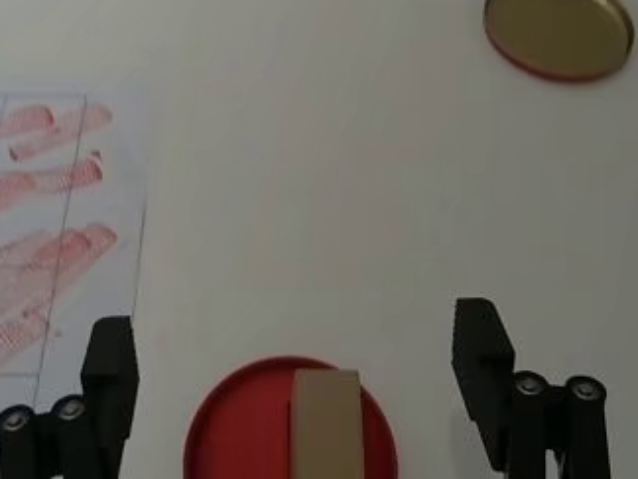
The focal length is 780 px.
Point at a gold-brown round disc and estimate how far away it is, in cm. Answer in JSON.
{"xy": [560, 26], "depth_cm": 34.0}
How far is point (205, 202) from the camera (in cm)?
29.1
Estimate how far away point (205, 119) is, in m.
0.313
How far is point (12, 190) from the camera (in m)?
0.292
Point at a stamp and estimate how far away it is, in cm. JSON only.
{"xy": [323, 428], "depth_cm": 21.8}
